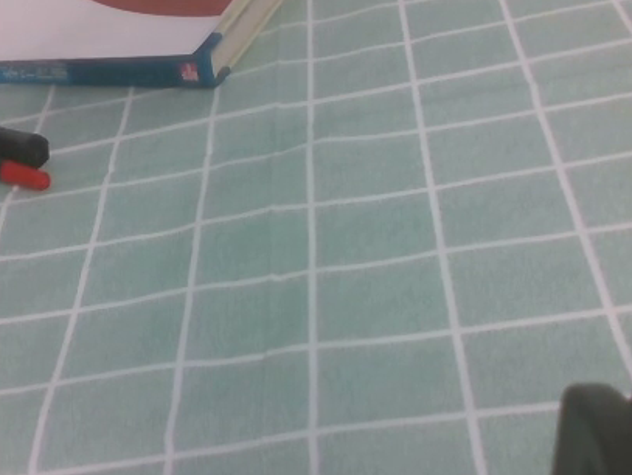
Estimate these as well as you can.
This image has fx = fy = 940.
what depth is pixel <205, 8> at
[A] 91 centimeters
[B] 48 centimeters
B
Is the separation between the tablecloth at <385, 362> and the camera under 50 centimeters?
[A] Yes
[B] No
A
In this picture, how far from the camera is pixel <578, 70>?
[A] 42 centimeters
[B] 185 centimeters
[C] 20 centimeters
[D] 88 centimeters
A
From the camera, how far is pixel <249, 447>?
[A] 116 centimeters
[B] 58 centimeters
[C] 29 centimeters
C
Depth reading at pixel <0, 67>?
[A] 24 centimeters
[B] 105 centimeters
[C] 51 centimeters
C
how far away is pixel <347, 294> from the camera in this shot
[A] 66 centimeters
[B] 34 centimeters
B
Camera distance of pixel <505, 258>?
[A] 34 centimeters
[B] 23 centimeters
A
